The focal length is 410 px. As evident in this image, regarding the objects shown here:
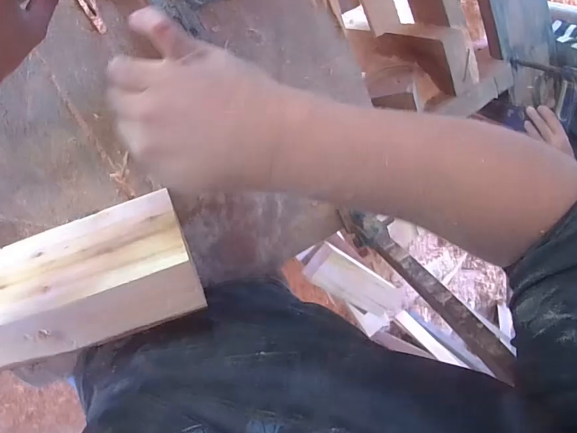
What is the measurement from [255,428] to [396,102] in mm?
502

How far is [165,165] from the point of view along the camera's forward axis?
0.248 meters

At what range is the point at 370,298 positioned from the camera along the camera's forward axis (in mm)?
1491

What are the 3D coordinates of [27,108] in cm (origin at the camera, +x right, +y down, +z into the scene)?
(-25.2, -10.9, 32.6)

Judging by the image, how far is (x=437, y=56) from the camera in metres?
0.597

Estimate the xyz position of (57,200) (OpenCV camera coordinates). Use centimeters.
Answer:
(-24.4, -1.6, 38.1)

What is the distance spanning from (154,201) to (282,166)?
0.205m

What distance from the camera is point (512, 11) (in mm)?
636

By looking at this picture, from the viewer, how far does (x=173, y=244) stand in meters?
0.330

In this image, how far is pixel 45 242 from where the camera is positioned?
0.369 metres

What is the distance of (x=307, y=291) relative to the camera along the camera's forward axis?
1.754 meters

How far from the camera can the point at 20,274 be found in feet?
1.066

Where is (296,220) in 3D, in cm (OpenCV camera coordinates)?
(1.1, 0.5, 51.9)

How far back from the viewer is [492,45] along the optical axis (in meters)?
0.658
